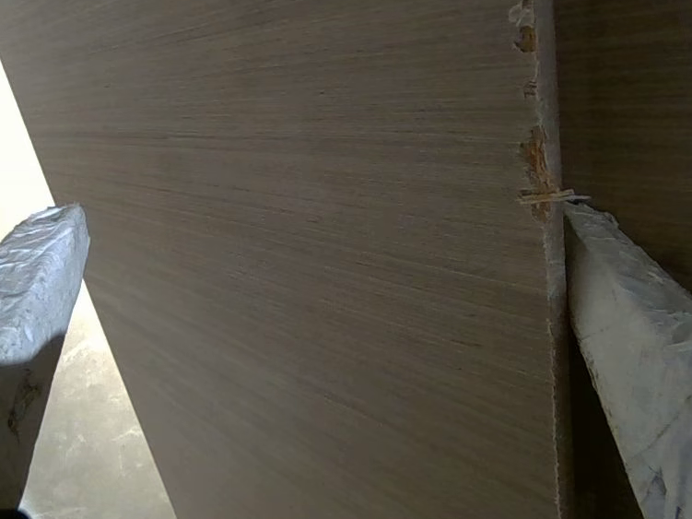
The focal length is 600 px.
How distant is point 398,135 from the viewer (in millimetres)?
103

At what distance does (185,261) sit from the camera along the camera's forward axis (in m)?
0.17

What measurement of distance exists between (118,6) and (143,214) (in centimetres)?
6.2

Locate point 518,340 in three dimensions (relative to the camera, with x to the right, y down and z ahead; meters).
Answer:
(0.029, 0.014, 0.107)

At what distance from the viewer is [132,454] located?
0.56m

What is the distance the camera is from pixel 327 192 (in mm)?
120

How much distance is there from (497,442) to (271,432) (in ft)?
0.27

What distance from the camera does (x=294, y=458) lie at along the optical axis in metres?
0.18

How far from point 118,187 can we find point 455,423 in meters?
0.12

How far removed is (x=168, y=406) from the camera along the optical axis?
231mm

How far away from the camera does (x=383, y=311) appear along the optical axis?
0.12 meters

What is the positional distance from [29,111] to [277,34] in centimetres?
14.2

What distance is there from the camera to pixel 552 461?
114 mm

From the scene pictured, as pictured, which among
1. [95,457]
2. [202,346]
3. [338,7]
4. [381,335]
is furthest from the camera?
[95,457]

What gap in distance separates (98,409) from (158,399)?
339 mm

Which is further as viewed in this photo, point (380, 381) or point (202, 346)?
point (202, 346)

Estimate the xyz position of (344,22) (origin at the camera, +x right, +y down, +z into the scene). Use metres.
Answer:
(-0.001, -0.039, 0.099)

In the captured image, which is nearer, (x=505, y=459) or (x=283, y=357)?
(x=505, y=459)

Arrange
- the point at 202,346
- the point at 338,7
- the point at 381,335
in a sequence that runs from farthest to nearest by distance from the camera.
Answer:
1. the point at 202,346
2. the point at 381,335
3. the point at 338,7

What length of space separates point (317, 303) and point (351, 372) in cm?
1.8

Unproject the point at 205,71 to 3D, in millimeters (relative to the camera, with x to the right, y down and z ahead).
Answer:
(-31, -42, 128)

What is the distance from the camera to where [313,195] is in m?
0.12
